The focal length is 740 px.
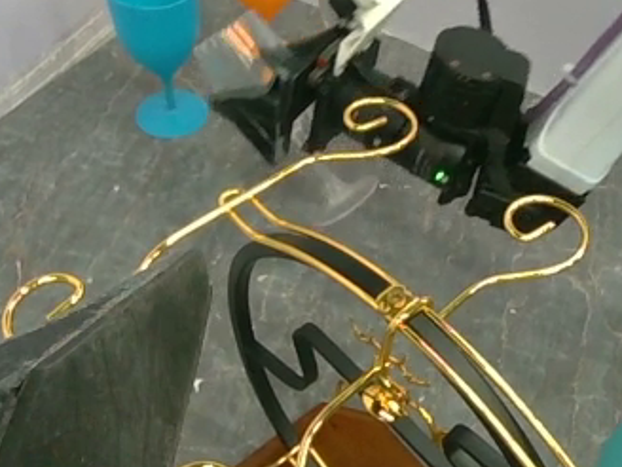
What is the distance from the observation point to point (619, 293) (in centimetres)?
67.2

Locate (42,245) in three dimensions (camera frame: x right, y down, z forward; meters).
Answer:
(-0.233, 0.009, 0.702)

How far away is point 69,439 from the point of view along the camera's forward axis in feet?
0.327

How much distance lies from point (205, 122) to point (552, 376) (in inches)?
17.23

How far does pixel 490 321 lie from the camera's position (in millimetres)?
653

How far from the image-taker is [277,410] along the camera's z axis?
1.757ft

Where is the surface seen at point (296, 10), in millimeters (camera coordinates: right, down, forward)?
(-17, -284, 936)

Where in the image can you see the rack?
(380, 355)

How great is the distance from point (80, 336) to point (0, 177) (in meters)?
0.697

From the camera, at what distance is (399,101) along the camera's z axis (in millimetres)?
522

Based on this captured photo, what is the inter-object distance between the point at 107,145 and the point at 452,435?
54.9 centimetres

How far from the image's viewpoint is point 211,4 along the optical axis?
3.082ft

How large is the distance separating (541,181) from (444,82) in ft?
0.328

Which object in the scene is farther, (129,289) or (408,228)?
(408,228)

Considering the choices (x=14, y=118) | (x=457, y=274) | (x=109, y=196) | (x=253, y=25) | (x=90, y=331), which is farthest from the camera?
(x=14, y=118)

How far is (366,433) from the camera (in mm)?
575

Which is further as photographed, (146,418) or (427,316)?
(427,316)

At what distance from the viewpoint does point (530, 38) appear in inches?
34.08
